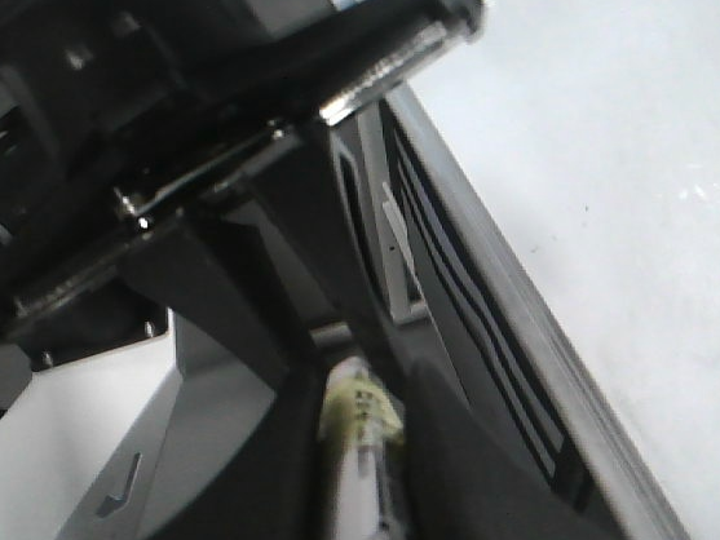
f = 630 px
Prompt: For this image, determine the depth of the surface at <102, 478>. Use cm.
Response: around 41.8 cm

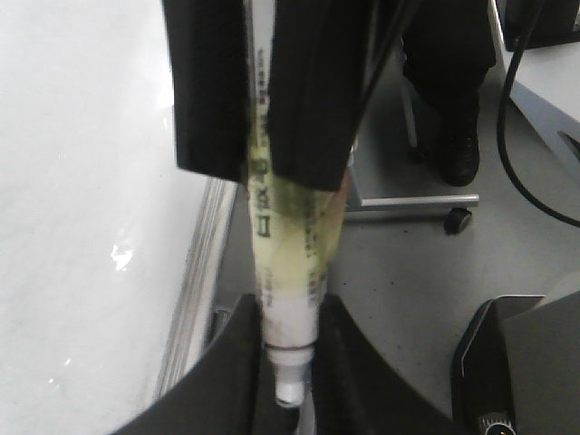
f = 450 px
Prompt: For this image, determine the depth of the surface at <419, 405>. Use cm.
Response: around 6.8 cm

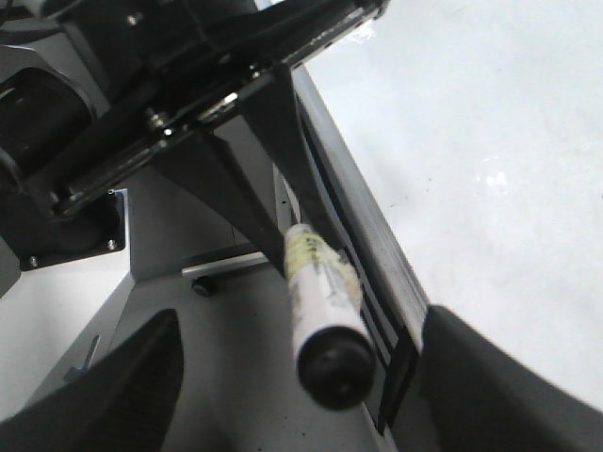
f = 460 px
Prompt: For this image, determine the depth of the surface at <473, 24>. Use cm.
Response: around 33.9 cm

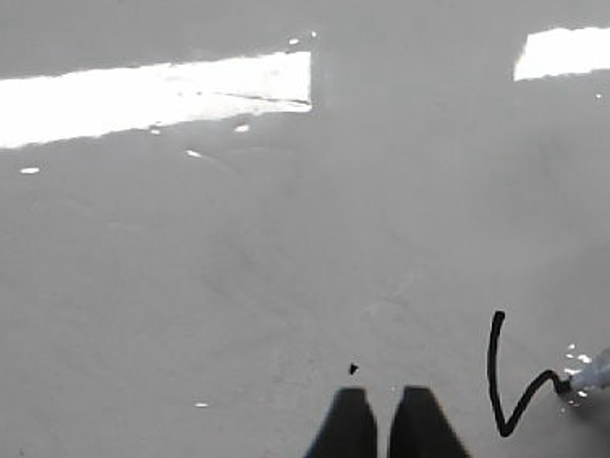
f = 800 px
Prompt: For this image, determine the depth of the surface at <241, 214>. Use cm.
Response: around 29.2 cm

